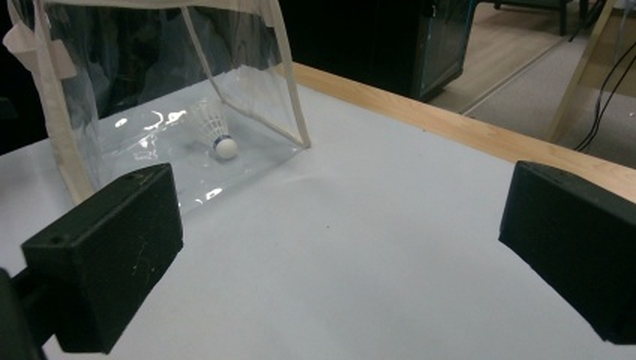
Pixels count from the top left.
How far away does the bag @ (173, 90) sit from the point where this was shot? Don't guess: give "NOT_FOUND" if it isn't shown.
Roughly 50.5 centimeters.
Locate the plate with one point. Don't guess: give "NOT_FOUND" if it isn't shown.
NOT_FOUND
